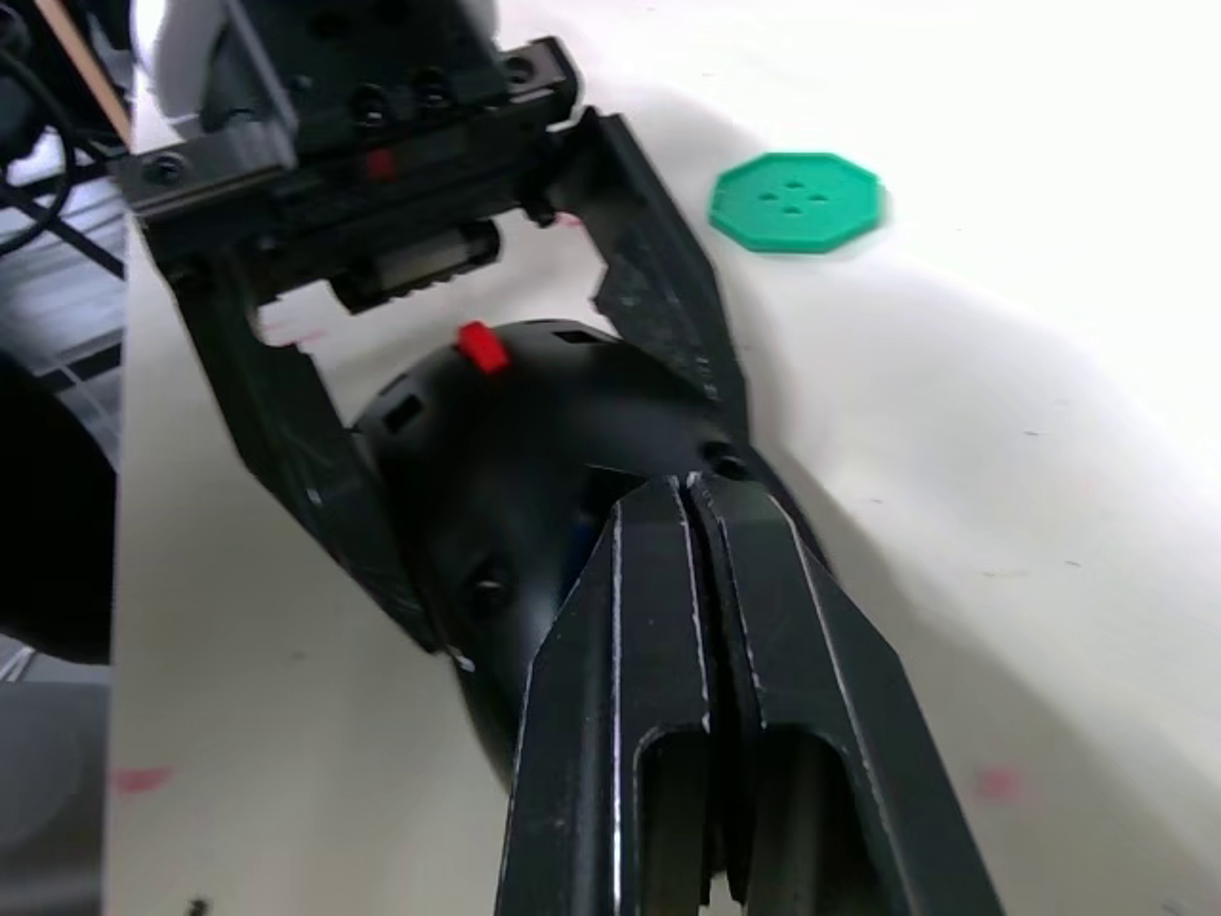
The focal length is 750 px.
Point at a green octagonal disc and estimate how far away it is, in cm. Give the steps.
Location: (786, 201)
Endpoints: (712, 203), (882, 203)
Size in the image = 882 − 712 = 170 px
Actual size ≈ 4.5 cm
Depth = focal length × actual size ÷ size in the image = 750 × 4.5 ÷ 170 = 19.9 cm
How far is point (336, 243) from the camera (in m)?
0.137
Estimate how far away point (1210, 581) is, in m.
0.117
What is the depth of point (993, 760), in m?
0.104
